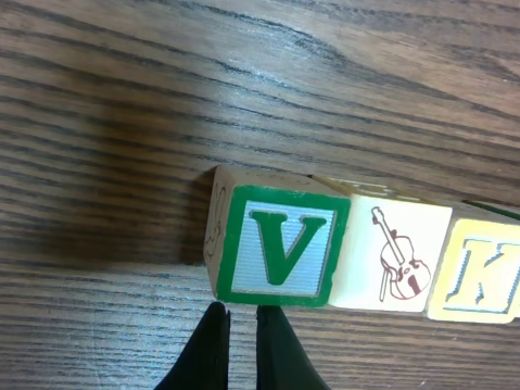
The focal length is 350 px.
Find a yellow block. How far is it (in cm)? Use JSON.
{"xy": [491, 251], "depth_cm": 9.5}
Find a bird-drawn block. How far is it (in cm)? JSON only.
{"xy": [278, 215], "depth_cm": 8.2}
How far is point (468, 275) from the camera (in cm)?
9.6
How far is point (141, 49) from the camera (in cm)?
9.7
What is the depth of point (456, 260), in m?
0.09
